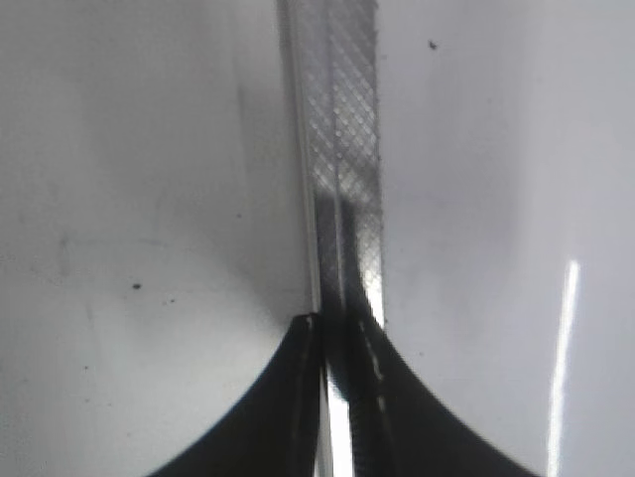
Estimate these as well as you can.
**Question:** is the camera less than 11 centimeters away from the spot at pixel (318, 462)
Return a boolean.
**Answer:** false

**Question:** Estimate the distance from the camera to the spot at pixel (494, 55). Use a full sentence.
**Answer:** From the lens, the spot at pixel (494, 55) is about 11.2 centimeters away.

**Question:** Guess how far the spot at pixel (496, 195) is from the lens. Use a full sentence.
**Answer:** From the look of it, the spot at pixel (496, 195) is 12.1 centimeters from the camera.

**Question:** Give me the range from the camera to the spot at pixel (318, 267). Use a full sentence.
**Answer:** Looking through the camera, the spot at pixel (318, 267) is about 11.7 centimeters away.

